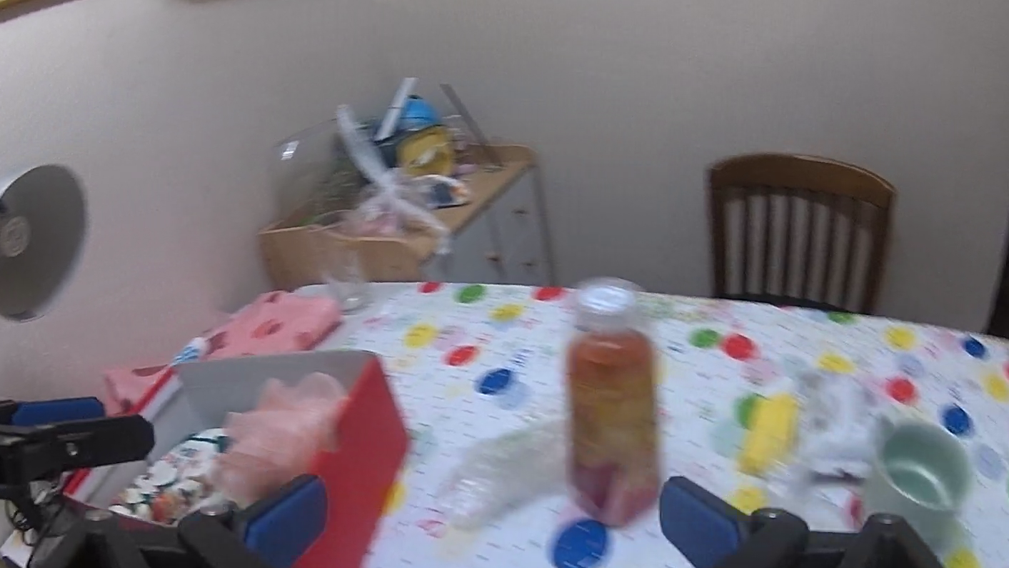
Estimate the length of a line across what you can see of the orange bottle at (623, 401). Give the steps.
Physical size ≈ 5.7 cm
Edge pixels: (571, 404), (656, 400)
Size in pixels = √((656 − 571)² + (404 − 400)²) = 85 px
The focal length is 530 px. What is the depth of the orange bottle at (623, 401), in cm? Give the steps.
Distance = focal length × physical size ÷ size in pixels = 530 × 5.7 ÷ 85 = 35.5 cm
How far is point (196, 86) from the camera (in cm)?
75.0
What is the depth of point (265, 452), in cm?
35.2
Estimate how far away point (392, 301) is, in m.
0.797
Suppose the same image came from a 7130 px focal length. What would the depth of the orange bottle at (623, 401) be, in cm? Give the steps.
Distance = focal length × physical size ÷ size in pixels = 7130 × 5.7 ÷ 85 = 478.1 cm
